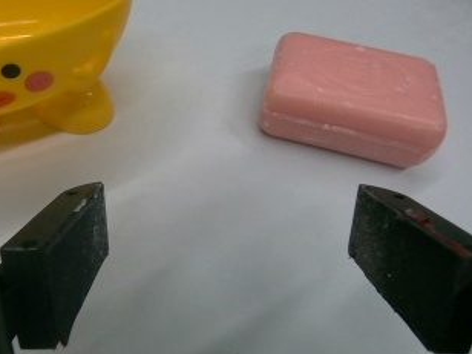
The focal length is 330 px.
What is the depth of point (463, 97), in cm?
18.8
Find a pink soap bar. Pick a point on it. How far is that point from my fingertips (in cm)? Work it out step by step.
Where the fingertips would meet: at (224, 206), depth ≈ 11.4 cm
Pink soap bar: at (353, 97), depth ≈ 14.0 cm
Ahead = object depth - fingertip depth = 14.0 - 11.4 = 2.6 cm
Right of the fingertips ≈ 5.7 cm
Down from the fingertips ≈ -4.4 cm
Total distance = √(ahead² + right² + down²) = √(2.6² + 5.7² + (-4.4)²) = 7.7 cm
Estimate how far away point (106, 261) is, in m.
0.124
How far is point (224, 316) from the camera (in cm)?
11.6
